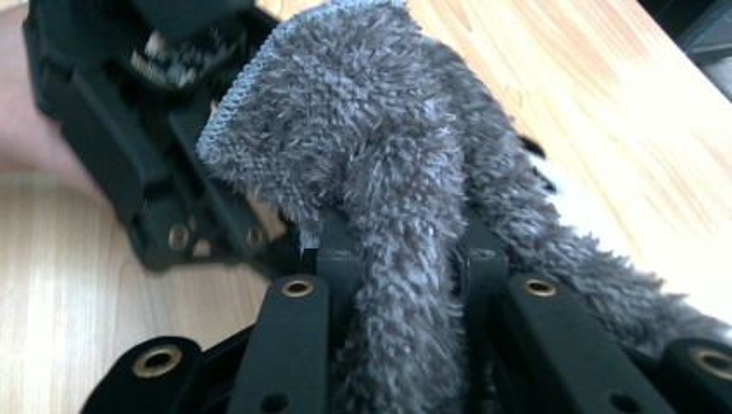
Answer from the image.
1. How far are point (33, 266) and the fuzzy grey cloth at (397, 197) from each other?
A) 5.4 cm B) 2.7 cm C) 10.8 cm D) 21.6 cm
D)
2. Along the viewing direction, how far away is the fuzzy grey cloth at (397, 197)?
A) 51.5 cm B) 15.4 cm C) 28.2 cm D) 8.4 cm
D)
3. What's the z-distance of point (511, 376) from the camera?
A) 6.6 cm B) 3.2 cm
A)
4. Estimate, in the real 3D scene, the distance from point (294, 26) to point (511, 376).
A) 4.2 cm B) 9.1 cm C) 19.5 cm
B)
5. From the camera, how far is point (294, 26)?
A) 32.0 cm B) 9.3 cm C) 14.0 cm D) 21.2 cm
B)
6. the camera and point (620, 264) more than 6 cm apart?
A) No B) Yes
B)
7. How far does the camera sit from point (249, 147)?
A) 13.5 cm B) 9.4 cm C) 6.5 cm D) 4.5 cm
B)
8. Compute the depth of point (33, 266) in camera coordinates.
A) 19.6 cm B) 38.4 cm C) 10.0 cm D) 5.1 cm
A)
